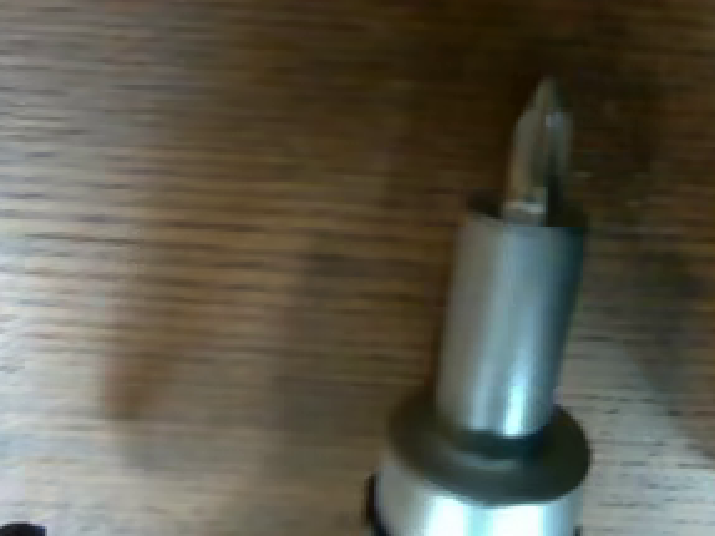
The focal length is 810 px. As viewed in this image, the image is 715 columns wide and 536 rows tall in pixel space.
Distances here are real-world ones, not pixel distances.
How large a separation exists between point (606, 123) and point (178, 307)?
2.05 inches

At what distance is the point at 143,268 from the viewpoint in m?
0.094

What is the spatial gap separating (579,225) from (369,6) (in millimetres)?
28

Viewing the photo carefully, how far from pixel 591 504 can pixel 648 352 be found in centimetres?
2.6

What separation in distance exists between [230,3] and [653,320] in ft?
0.187

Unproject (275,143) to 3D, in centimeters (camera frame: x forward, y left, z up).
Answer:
(8.4, 0.8, 1.3)

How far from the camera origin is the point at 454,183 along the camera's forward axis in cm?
8.5

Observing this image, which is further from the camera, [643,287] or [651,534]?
[651,534]

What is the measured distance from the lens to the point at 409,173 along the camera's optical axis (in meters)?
0.084

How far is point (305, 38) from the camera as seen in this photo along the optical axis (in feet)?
0.256

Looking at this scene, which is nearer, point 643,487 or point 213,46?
point 213,46

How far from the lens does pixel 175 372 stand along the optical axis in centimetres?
10.1

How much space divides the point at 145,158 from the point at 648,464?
0.238 feet

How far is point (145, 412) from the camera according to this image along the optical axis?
10.5 centimetres

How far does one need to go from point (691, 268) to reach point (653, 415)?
0.022 m

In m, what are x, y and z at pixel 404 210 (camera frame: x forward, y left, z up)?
(0.087, -0.005, 0.006)

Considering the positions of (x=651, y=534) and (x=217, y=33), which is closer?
(x=217, y=33)

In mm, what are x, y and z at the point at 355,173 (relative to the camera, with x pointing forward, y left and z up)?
(85, 0, 10)

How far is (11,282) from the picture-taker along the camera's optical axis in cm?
9.6

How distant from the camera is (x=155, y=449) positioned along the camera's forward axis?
0.108m

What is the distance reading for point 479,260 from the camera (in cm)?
7.6
